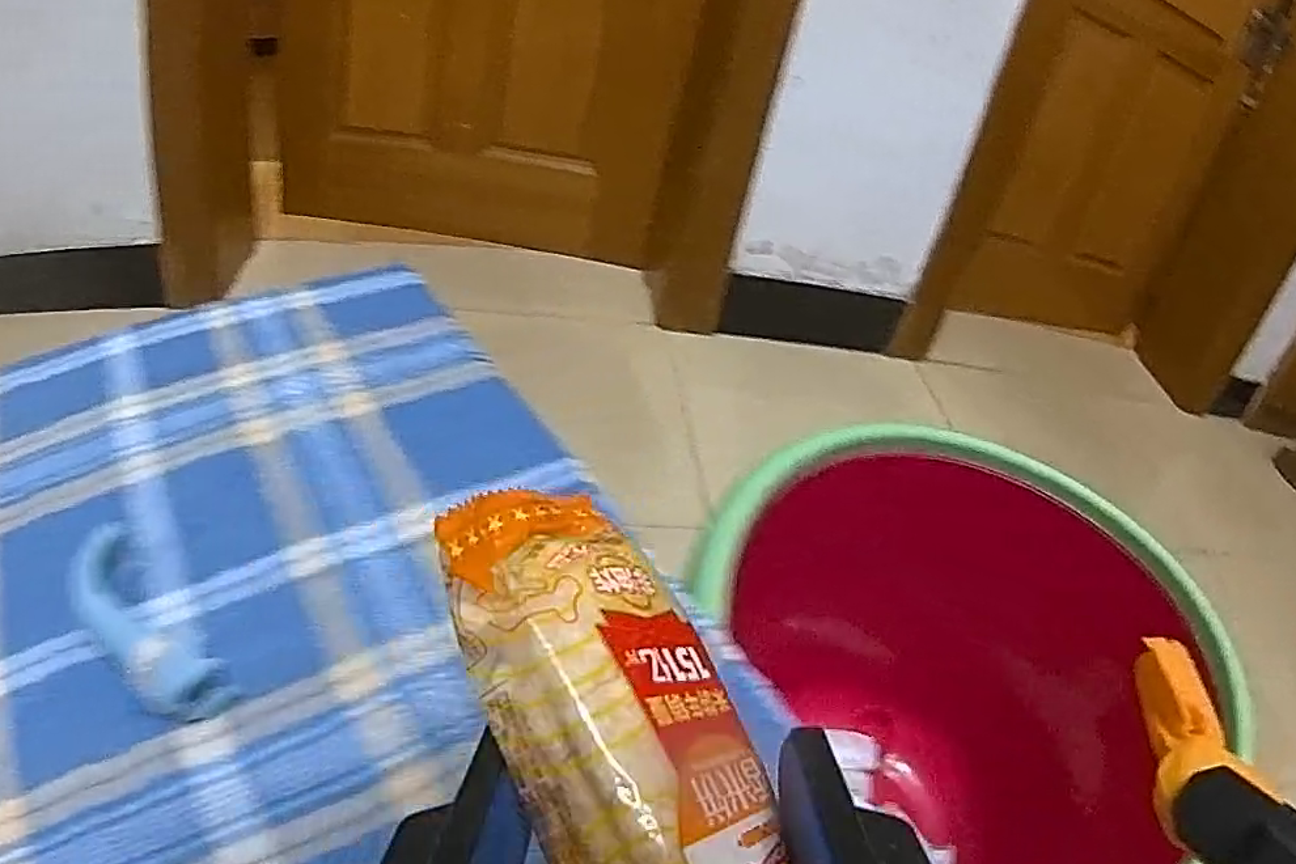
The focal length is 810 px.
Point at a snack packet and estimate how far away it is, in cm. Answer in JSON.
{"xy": [629, 784], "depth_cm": 9.5}
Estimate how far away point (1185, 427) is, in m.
1.632
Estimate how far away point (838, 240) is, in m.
1.291
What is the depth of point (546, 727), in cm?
10.0
